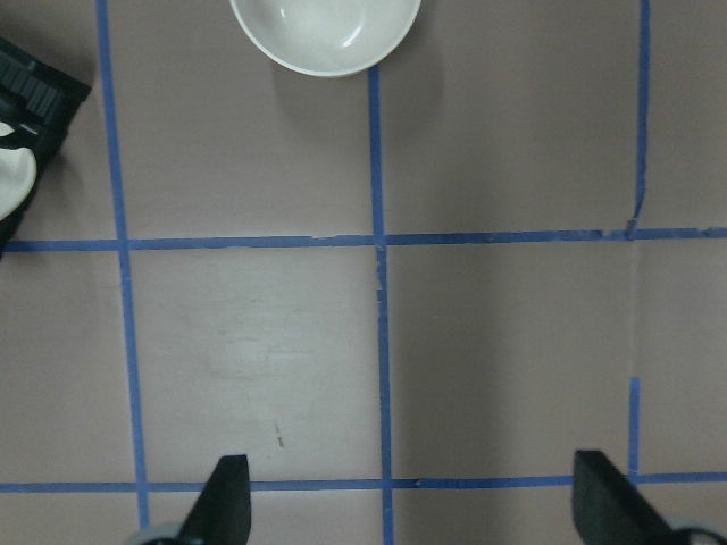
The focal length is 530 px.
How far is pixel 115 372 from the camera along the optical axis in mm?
532

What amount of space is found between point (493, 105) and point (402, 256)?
159mm

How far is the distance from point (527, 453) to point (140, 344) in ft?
1.297

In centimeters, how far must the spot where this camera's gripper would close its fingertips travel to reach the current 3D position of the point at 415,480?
38.7

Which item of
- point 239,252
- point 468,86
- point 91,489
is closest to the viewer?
point 468,86

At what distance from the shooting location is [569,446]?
1.653ft

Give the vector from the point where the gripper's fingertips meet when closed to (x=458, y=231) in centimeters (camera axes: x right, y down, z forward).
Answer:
(7.3, -9.8, 33.1)

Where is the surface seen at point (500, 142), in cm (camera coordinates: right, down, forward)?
(12.2, -12.0, 48.0)

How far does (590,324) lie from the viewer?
490 mm

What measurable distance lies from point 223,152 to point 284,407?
0.254 metres

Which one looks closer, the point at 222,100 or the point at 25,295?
the point at 222,100

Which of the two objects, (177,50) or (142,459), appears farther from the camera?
(142,459)

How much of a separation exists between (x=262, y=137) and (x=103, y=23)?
0.184m

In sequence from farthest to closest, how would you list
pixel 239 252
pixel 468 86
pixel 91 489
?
1. pixel 91 489
2. pixel 239 252
3. pixel 468 86

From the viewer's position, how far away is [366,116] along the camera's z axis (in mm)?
487

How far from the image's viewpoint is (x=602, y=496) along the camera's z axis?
12.6 centimetres

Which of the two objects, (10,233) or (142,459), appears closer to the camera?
(10,233)

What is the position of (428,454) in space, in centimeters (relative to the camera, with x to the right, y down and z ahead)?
(6.1, 17.6, 51.5)

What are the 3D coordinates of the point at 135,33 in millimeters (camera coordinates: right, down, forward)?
(-217, -227, 495)

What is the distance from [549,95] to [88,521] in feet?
2.053

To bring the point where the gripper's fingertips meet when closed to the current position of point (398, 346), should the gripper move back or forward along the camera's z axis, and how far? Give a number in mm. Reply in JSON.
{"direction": "forward", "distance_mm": 346}

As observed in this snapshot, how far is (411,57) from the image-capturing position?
1.568 feet

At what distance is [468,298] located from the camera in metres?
0.496

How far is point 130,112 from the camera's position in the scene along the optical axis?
1.640 ft

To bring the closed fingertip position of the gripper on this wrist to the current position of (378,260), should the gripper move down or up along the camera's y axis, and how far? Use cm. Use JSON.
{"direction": "up", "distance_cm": 7.1}

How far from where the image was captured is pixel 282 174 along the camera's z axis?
49.9 centimetres

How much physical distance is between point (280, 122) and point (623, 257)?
1.115ft
